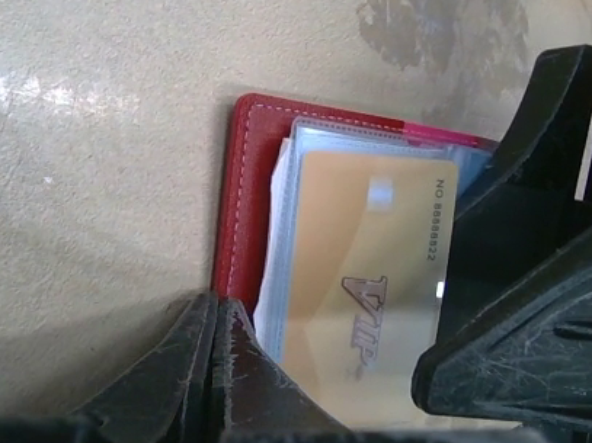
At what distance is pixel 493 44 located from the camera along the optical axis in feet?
0.817

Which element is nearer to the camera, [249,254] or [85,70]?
[85,70]

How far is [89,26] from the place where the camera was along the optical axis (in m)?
0.119

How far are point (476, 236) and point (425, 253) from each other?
2.0 cm

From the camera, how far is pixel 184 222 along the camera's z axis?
14.2 centimetres

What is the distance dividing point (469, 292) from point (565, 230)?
0.039 meters

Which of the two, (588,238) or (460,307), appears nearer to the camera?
(588,238)

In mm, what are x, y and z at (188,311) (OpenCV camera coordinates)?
(-25, 20, 127)

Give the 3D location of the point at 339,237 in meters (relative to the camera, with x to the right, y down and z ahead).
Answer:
(0.012, 0.004, 0.161)

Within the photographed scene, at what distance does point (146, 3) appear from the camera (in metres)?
0.128

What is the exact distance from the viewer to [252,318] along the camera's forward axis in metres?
0.155

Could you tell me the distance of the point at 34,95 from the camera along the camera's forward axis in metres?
0.112

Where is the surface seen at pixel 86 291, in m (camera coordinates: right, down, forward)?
(-0.047, 0.016, 0.125)

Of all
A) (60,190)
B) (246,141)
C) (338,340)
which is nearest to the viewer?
(60,190)

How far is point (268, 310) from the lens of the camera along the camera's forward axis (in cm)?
15.6

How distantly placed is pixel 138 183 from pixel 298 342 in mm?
65

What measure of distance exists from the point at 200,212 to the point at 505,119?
0.175 m

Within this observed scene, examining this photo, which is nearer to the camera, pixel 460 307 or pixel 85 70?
pixel 85 70

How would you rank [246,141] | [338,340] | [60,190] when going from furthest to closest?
[338,340] → [246,141] → [60,190]

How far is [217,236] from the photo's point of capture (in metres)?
0.151

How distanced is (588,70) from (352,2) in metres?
0.079

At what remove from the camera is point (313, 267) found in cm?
15.9

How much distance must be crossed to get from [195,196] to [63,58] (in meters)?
0.046
